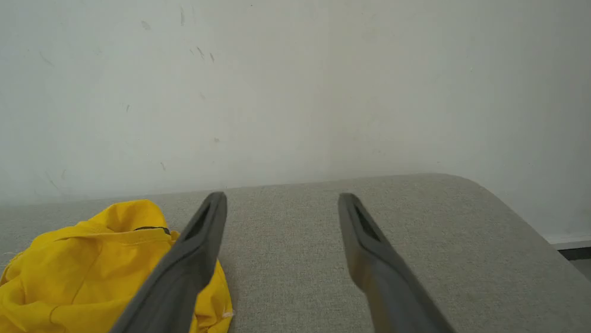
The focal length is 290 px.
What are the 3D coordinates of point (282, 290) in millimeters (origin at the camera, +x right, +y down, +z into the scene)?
(-13, 119, 283)

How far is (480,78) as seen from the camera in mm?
506

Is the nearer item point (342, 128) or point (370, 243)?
point (370, 243)

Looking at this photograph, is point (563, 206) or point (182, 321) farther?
point (563, 206)

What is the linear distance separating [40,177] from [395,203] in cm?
71.6

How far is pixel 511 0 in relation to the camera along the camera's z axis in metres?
0.446

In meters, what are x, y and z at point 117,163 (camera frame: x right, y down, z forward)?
(-0.366, -0.007, 0.586)

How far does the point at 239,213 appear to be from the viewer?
404 millimetres

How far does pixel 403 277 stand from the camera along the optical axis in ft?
0.242

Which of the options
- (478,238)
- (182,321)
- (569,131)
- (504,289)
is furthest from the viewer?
(569,131)

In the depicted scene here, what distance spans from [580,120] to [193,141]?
2.387 ft

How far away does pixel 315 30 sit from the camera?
1.536 feet

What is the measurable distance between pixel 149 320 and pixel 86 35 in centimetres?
57.2

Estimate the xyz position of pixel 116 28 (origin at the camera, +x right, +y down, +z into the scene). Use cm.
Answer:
(-29.4, -22.7, 46.2)

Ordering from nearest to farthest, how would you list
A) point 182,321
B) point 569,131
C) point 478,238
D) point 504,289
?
point 182,321 < point 504,289 < point 478,238 < point 569,131

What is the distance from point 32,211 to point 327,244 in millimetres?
493

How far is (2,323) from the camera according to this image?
0.585 feet

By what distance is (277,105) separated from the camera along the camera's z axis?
0.530 m

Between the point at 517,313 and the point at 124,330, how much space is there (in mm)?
316

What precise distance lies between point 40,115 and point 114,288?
0.503 metres

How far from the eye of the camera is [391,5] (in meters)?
0.451

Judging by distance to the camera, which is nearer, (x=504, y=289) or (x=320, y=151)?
(x=504, y=289)

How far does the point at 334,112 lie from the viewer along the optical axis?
1.761 feet
